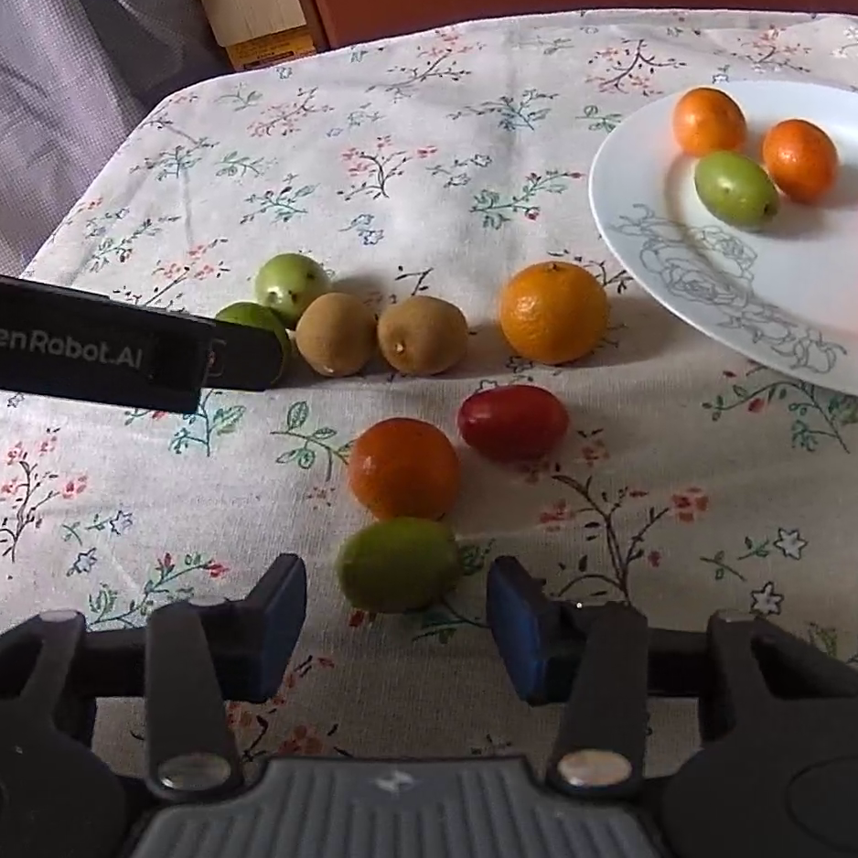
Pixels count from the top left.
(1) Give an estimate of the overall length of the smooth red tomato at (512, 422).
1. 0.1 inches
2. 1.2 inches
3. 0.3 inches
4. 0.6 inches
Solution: 2
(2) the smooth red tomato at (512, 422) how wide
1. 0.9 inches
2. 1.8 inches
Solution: 1
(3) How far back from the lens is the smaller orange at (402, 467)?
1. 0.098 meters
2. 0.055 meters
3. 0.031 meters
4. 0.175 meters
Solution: 4
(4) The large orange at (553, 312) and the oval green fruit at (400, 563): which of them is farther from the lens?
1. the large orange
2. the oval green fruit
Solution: 1
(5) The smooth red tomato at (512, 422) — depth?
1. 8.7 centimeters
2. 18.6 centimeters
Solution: 2
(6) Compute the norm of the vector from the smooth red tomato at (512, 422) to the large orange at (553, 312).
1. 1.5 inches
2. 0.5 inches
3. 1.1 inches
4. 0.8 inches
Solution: 1
